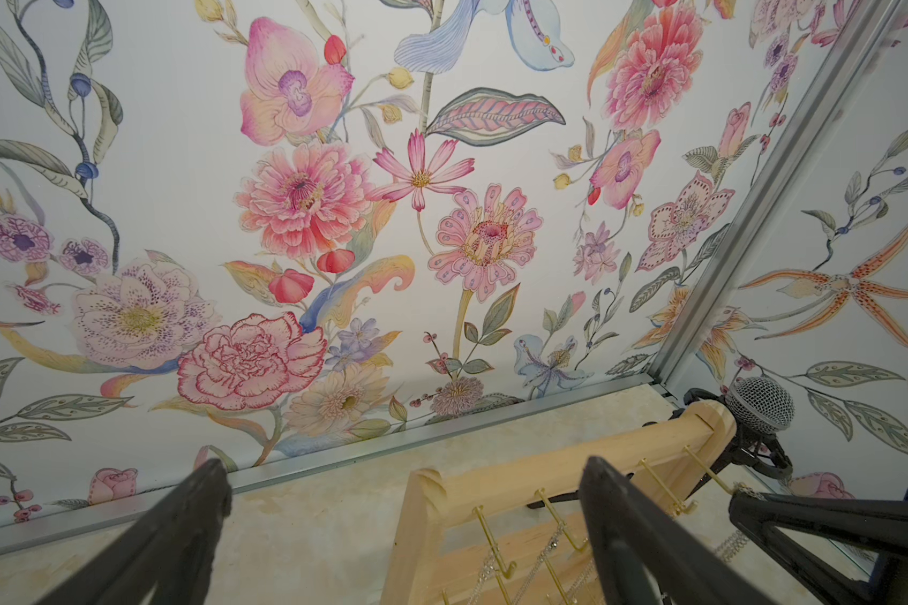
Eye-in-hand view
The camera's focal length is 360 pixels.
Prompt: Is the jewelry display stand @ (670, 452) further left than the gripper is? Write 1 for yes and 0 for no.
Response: 0

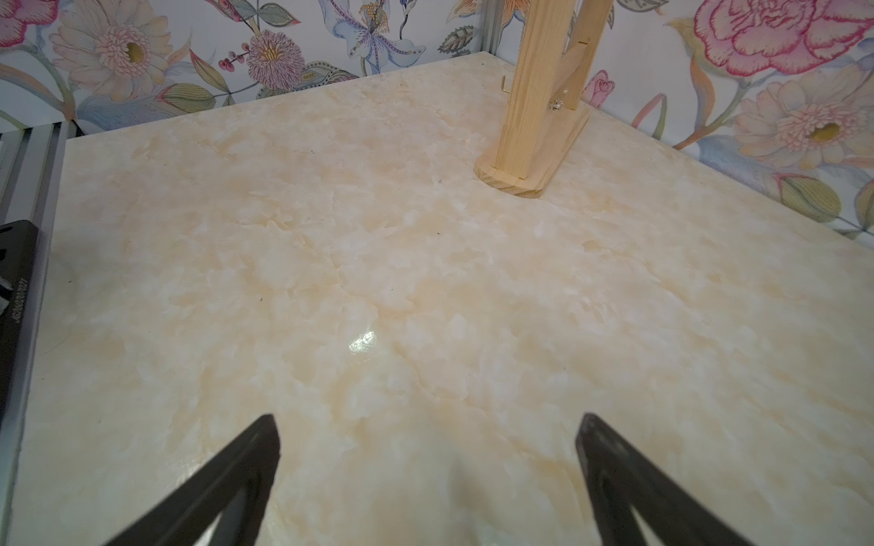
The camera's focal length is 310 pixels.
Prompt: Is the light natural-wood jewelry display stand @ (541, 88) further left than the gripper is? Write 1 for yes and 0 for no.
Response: 0

